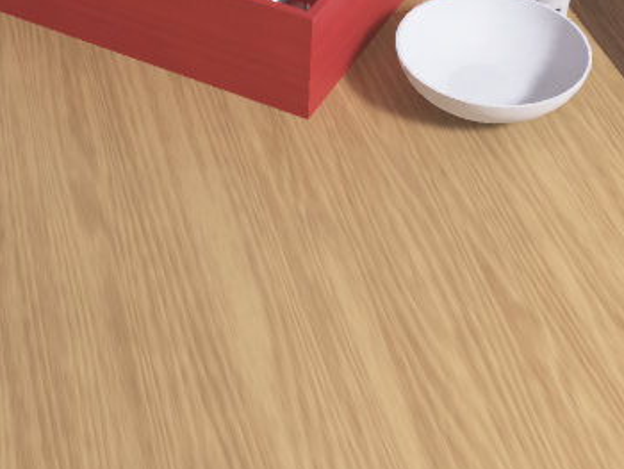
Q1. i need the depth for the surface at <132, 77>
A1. Roughly 1.25 m

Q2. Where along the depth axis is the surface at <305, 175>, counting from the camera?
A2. Roughly 1.16 m

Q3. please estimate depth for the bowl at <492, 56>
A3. Roughly 1.29 m

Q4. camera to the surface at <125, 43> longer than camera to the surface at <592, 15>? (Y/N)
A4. N

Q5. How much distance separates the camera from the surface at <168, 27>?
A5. Roughly 1.22 m

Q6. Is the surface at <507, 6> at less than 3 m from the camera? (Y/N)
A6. Y

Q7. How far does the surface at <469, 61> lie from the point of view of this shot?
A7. Roughly 1.28 m

